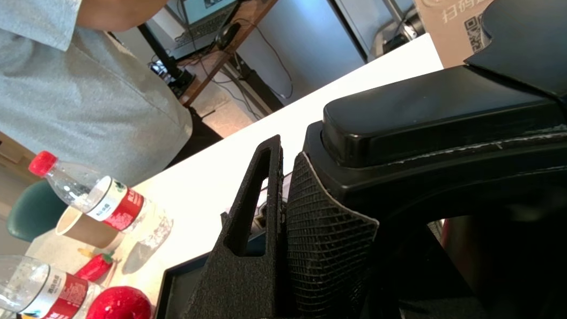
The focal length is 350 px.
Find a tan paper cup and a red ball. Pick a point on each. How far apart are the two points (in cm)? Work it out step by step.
Tan paper cup: pixel (78, 226), depth: about 58.8 cm
Red ball: pixel (118, 316), depth: about 41.6 cm
Offset in the image plane: about 17.2 cm
Depth offset = 58.8 - 41.6 = 17.2 cm
Straight-line distance = sqrt(offset in the image plane^2 + depth offset^2) = sqrt(17.2^2 + 17.2^2) = 24.3 cm
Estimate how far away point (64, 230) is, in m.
0.590
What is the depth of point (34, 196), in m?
1.402
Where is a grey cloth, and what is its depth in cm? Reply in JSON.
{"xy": [42, 74], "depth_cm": 70.5}
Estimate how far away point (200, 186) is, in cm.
58.1
